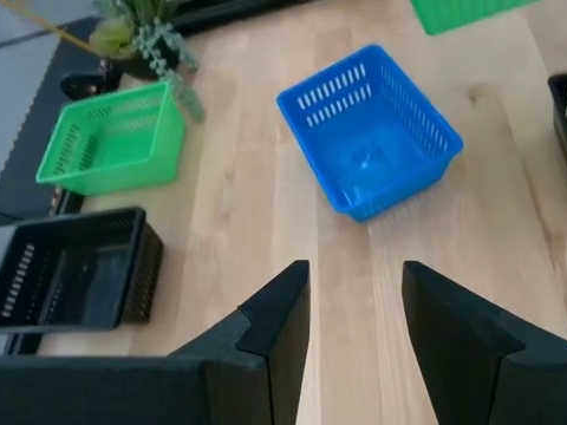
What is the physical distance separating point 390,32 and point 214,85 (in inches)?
9.05

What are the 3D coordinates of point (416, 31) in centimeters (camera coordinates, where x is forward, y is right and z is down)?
(43.1, 15.4, -21.0)

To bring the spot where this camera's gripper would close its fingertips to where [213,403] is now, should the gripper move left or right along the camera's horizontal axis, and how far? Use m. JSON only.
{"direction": "left", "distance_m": 0.028}

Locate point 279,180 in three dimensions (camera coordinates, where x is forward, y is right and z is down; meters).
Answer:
(0.403, -0.003, -0.034)

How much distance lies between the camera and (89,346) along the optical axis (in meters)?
0.392

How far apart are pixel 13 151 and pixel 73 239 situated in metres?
2.035

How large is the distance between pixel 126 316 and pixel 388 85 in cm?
32.2

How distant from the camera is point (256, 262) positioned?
0.368 m

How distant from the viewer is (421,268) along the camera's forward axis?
0.094 m

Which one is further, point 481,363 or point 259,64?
point 259,64

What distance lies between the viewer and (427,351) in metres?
0.083

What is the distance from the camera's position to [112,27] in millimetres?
495

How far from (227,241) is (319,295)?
0.375 ft

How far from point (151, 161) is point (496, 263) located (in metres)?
0.340

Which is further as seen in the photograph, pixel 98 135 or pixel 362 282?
pixel 98 135

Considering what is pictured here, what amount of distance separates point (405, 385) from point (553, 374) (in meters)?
0.263

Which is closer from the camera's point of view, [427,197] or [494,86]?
[427,197]

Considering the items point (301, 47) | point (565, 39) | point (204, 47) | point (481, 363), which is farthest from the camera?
point (204, 47)

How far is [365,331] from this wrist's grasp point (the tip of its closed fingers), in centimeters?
21.4

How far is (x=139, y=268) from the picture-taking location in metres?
0.361

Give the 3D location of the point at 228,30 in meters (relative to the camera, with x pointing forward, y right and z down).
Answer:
(0.553, -0.077, -0.259)

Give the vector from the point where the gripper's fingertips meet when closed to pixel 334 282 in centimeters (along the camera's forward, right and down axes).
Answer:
(22.2, 2.4, 4.1)

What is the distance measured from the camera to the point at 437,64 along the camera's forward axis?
39.8 centimetres

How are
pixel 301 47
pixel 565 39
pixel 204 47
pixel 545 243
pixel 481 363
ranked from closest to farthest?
pixel 481 363 → pixel 545 243 → pixel 565 39 → pixel 301 47 → pixel 204 47

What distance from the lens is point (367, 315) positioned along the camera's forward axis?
30.7 centimetres

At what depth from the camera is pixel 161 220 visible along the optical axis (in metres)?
0.435

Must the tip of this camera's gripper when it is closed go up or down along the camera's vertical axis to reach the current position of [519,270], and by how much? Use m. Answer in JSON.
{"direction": "down", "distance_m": 0.025}
